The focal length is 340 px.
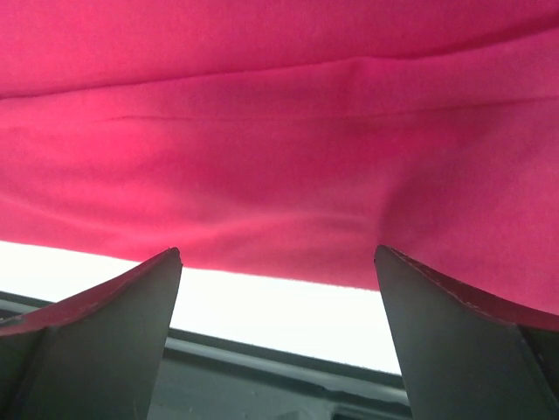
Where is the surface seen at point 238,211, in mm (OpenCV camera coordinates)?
(-20, -2, 166)

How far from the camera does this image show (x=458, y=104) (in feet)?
0.389

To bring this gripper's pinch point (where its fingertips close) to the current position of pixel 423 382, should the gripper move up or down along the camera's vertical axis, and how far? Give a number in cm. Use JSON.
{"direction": "down", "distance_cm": 3.3}

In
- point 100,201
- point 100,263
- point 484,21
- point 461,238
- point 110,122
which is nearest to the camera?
point 484,21

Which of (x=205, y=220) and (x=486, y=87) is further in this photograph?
(x=205, y=220)

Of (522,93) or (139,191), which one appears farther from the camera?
(139,191)

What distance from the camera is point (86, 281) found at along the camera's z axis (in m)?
0.241

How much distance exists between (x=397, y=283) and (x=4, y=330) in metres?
0.112

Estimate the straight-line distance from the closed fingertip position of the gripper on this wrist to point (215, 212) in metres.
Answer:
0.042

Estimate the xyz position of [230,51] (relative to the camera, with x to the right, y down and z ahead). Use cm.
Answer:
(-2.0, -6.4, 13.4)

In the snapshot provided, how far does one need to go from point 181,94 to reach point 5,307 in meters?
0.282

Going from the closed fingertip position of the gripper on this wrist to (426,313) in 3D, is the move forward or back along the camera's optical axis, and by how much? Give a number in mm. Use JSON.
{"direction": "back", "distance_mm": 51}

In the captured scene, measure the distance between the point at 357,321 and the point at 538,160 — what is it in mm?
114

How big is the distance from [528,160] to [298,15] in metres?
0.097

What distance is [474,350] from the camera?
7.4cm

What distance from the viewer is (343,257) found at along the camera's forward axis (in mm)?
163

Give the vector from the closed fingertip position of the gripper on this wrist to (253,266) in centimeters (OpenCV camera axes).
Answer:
(-1.3, 1.0, 3.4)

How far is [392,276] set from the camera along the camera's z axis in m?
0.128

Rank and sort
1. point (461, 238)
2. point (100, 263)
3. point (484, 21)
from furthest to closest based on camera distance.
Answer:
point (100, 263), point (461, 238), point (484, 21)

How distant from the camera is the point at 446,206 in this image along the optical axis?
0.136 metres

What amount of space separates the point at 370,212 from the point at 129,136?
11.9 centimetres

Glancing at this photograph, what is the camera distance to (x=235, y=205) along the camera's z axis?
0.540 feet

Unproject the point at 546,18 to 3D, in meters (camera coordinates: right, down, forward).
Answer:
(0.080, -0.059, 0.102)

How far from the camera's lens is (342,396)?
0.229 meters

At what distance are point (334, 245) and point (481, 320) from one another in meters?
0.091

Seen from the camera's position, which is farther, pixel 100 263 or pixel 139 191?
pixel 100 263

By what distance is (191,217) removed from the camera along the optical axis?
176 millimetres
